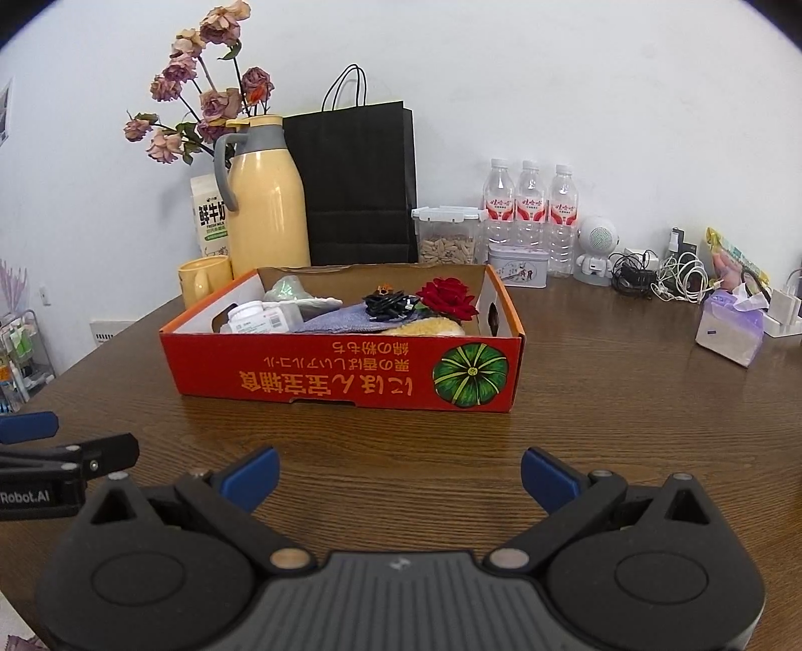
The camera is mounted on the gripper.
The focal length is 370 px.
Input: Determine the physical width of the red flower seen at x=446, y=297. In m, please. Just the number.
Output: 0.05
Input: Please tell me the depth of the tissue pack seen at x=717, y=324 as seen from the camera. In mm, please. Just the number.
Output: 377
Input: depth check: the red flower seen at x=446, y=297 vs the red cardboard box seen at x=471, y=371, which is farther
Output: red flower
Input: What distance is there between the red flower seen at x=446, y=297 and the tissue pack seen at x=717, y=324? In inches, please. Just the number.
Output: 16
